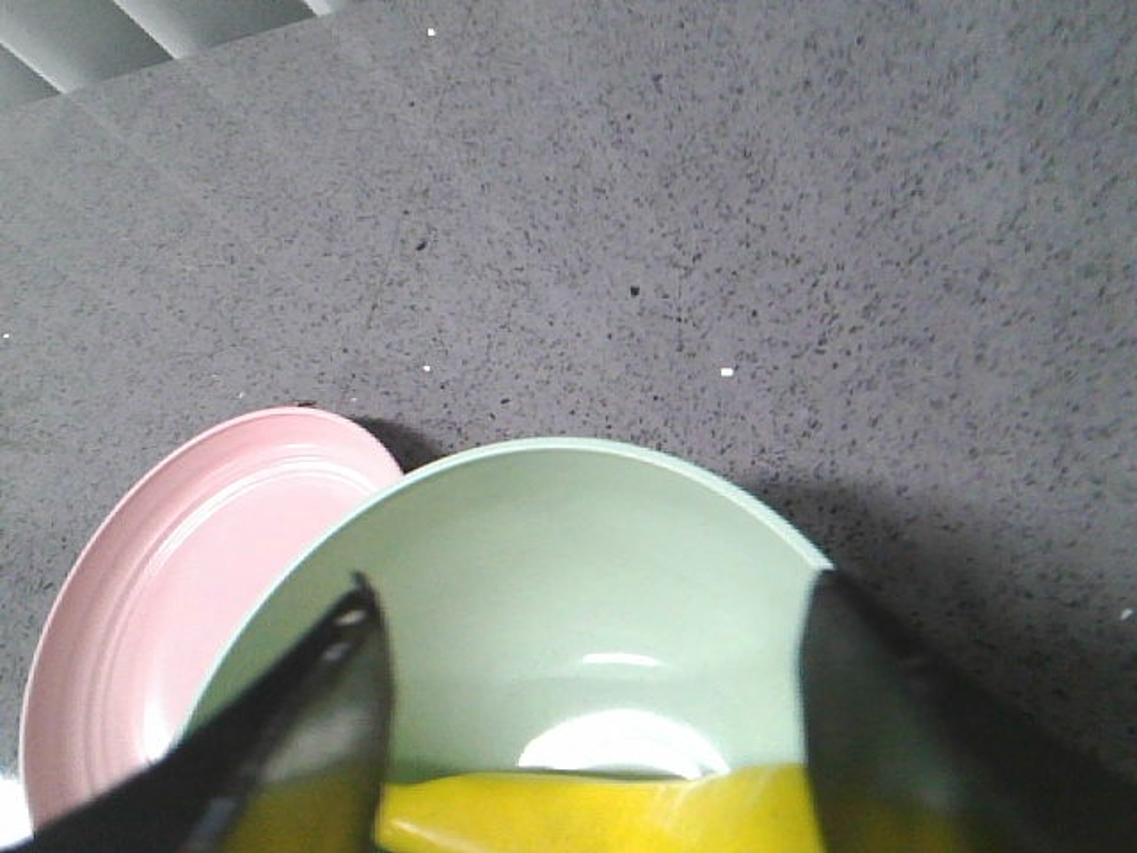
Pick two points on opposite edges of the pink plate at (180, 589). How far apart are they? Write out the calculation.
True size ≈ 19.0 cm
Edges: (20, 767), (326, 412)
Apparent size = √((326 − 20)² + (767 − 412)²) = 469 px
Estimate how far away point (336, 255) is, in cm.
46.7
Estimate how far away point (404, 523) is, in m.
0.245
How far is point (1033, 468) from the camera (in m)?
0.260
